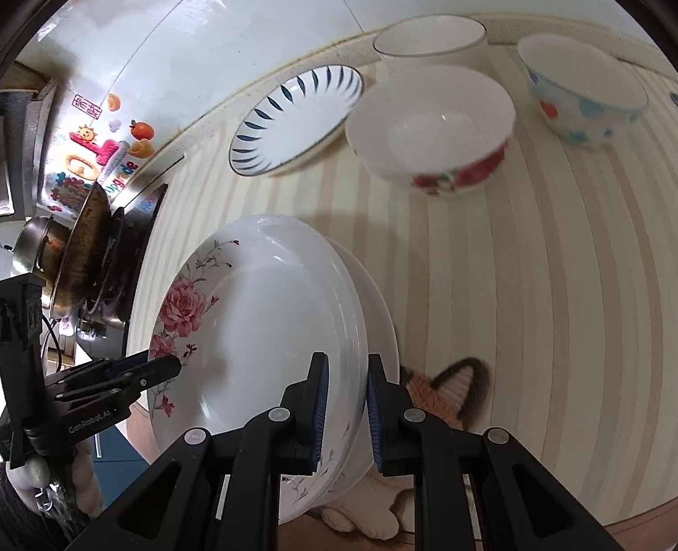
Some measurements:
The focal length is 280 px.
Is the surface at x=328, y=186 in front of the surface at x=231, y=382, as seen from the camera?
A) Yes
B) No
B
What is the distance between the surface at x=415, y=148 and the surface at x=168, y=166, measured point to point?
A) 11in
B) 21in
B
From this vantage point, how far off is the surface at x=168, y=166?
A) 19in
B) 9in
A
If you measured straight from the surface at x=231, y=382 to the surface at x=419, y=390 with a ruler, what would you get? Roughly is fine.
5in
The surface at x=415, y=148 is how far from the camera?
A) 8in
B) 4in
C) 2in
A
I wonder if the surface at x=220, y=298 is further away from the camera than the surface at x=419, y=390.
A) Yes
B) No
A
